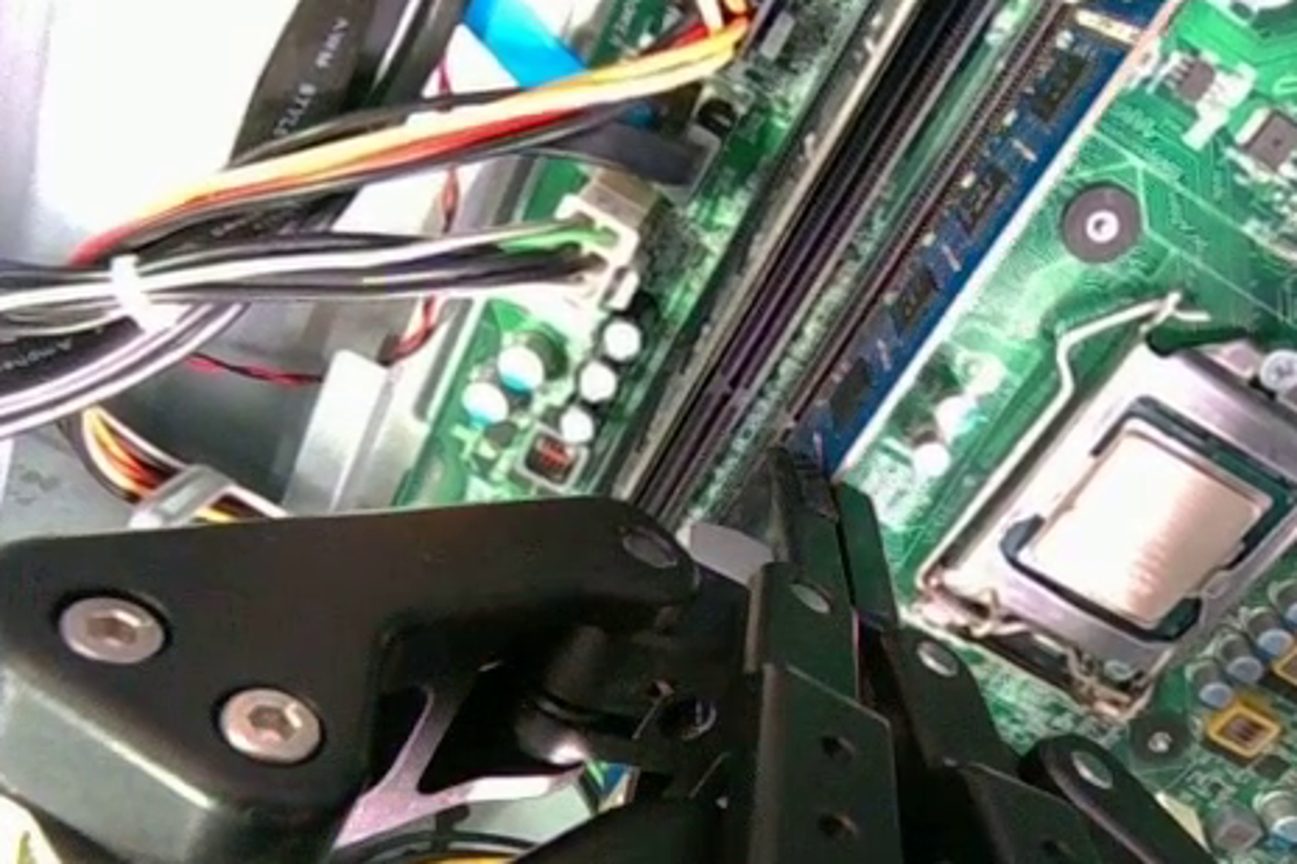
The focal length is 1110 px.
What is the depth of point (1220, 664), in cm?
20.8
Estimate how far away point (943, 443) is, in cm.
19.4
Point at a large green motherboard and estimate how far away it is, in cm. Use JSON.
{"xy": [1228, 334], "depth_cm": 17.7}
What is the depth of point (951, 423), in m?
0.191
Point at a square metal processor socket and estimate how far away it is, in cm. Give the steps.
Position in the image: (1153, 521)
Edge pixels: (1089, 599), (1204, 461)
Size in pixels = √((1204 − 1089)² + (599 − 461)²) = 180 px
Actual size ≈ 3.1 cm
Depth = focal length × actual size / size in pixels = 1110 × 3.1 / 180 = 19.1 cm
